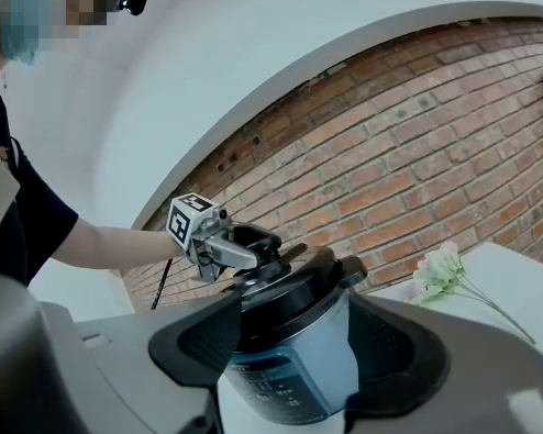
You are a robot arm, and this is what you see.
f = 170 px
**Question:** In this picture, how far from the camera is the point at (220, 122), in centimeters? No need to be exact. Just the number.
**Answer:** 48

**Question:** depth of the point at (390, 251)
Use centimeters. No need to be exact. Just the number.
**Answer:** 40

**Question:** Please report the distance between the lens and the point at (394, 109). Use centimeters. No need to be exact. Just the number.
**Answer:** 35

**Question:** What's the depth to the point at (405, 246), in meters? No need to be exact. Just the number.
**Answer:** 0.38

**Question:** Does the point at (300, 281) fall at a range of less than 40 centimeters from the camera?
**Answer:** Yes

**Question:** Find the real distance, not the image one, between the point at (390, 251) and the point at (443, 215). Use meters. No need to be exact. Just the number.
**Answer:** 0.18

